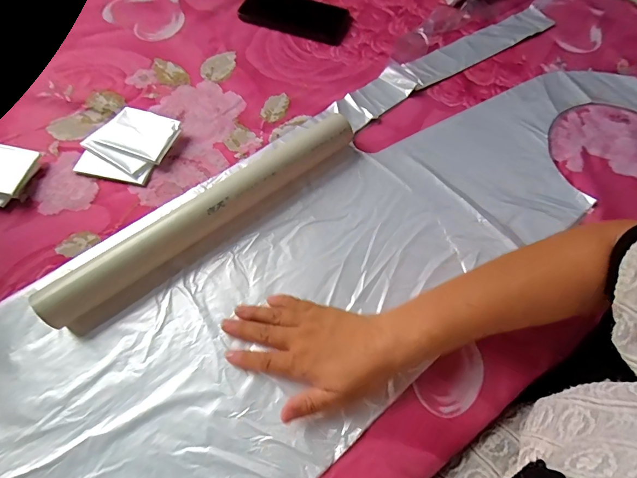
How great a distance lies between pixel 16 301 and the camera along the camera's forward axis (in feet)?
1.098

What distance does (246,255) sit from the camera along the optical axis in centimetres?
36.9

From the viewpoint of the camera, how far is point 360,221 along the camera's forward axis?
38.9cm

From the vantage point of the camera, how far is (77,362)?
1.037 feet

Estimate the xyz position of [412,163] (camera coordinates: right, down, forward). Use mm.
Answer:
(113, -91, 422)

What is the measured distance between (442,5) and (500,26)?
0.317 feet

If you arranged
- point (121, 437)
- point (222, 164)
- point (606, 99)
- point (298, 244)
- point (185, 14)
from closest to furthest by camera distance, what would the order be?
point (121, 437) → point (298, 244) → point (222, 164) → point (606, 99) → point (185, 14)

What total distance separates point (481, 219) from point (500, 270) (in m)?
0.111

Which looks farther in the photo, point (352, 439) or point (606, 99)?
point (606, 99)

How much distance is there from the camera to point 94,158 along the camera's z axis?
1.330 feet

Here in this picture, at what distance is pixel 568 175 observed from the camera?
42.6 cm

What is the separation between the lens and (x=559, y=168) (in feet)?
1.416

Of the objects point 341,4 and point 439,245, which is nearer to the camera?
point 439,245

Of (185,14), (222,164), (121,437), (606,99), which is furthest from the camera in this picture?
(185,14)

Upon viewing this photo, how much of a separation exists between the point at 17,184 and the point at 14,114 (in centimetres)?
11.5

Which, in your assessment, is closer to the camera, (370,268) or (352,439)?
(352,439)

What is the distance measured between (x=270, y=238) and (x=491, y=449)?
11.39 inches

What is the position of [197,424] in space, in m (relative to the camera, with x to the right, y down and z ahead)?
(-0.104, 0.159, 0.301)

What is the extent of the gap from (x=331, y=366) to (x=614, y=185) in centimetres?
41.1

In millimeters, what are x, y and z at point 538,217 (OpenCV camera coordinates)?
(251, -25, 399)

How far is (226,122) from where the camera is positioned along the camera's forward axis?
445mm

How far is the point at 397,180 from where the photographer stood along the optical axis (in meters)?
0.412

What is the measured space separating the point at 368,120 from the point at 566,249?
0.881 ft
